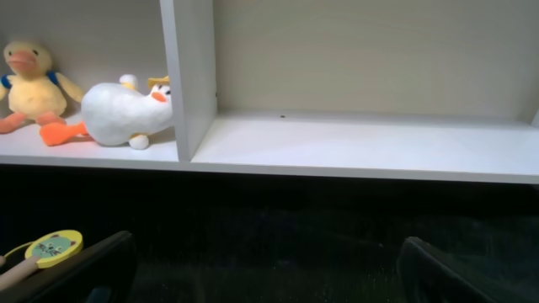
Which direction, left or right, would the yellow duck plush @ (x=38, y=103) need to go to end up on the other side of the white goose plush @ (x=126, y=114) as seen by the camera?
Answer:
Right.
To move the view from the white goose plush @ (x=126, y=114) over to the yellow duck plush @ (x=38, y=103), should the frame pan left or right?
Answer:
Left.
